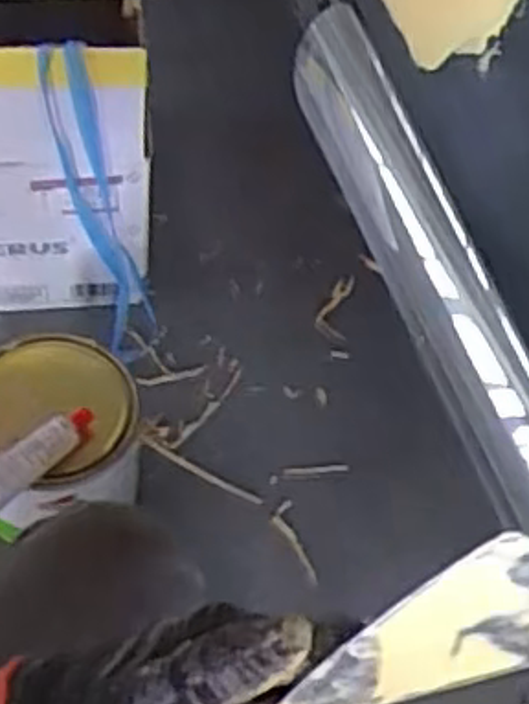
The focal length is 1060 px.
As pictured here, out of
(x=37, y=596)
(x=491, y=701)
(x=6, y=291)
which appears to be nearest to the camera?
(x=37, y=596)

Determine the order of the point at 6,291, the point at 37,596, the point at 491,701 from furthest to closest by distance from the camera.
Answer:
the point at 6,291
the point at 491,701
the point at 37,596

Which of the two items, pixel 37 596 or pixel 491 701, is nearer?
pixel 37 596

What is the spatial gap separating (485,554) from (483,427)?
1.257 feet

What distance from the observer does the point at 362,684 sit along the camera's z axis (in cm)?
38.9

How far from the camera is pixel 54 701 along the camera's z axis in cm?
39.4

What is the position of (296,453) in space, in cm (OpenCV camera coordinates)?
(3.3, 10.4, 110.5)

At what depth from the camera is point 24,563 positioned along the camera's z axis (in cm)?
57.4

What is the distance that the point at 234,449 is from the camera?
43.50 inches

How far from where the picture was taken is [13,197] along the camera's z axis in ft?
3.38

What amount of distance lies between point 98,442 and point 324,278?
0.41 meters

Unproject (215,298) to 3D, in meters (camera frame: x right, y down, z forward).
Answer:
(-0.057, -0.063, 1.235)

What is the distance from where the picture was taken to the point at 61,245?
109.0 centimetres

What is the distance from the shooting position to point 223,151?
4.854ft

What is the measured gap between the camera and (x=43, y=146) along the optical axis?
3.203 feet

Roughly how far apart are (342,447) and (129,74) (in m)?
0.43

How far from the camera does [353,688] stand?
0.39 m

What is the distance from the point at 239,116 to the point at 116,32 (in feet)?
1.56

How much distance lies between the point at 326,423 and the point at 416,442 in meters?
0.10

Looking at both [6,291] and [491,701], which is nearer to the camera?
[491,701]

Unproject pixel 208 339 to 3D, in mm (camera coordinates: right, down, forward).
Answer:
(-63, -15, 1185)

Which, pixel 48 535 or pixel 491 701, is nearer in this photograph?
pixel 48 535

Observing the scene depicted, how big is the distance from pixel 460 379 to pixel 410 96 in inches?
7.77
